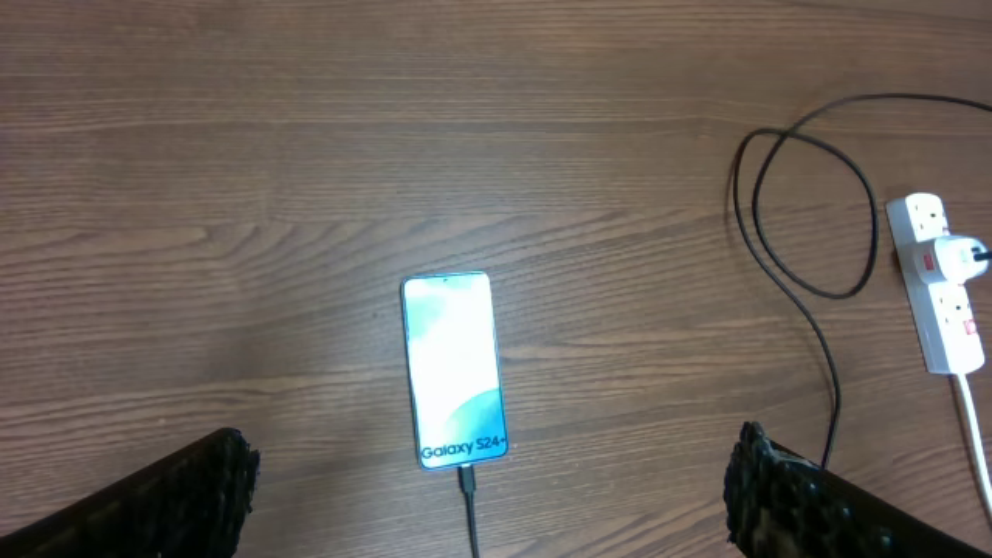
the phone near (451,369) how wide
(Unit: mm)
Measured across, the phone near (451,369) comes to 74 millimeters.
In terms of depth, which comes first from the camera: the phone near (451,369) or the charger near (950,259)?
Comparing how far the phone near (451,369) and the charger near (950,259) are from the camera, the nearer is the phone.
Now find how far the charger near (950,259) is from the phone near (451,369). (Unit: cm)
The estimated distance from the charger near (950,259) to the phone near (451,369) is 54.3 centimeters.
